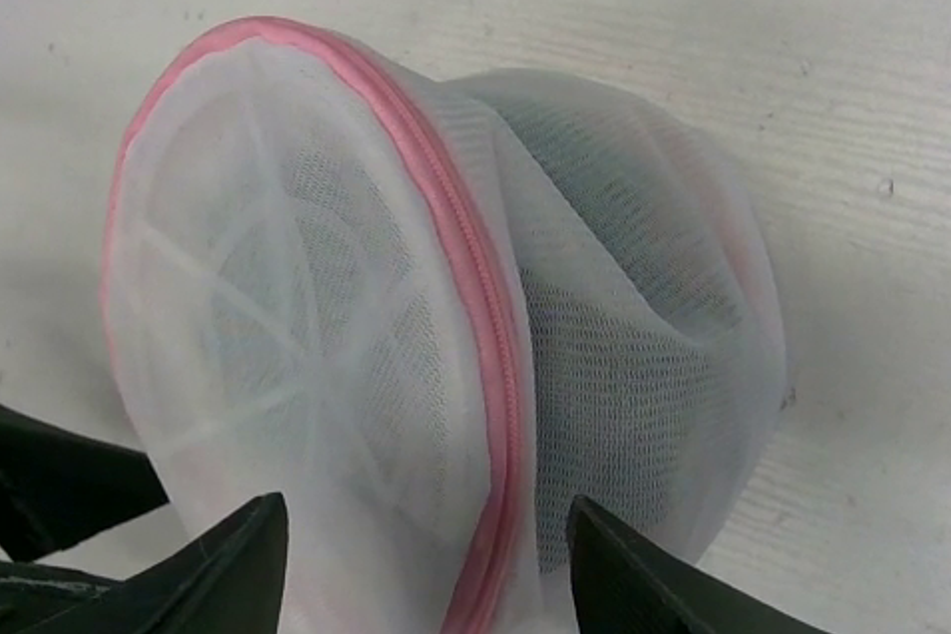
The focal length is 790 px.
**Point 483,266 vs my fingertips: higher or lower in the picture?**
higher

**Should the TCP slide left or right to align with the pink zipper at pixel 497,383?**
right

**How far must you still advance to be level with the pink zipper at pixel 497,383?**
7 mm

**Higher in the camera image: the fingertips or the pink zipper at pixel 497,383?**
the pink zipper at pixel 497,383

